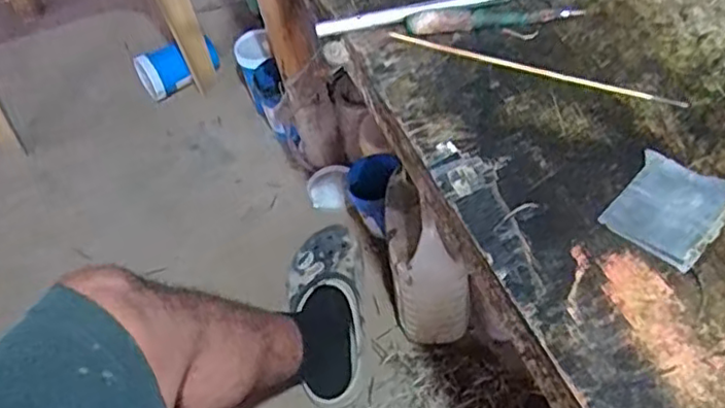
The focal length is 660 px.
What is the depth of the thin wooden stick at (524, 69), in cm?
50.4
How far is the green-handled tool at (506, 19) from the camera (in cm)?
53.5
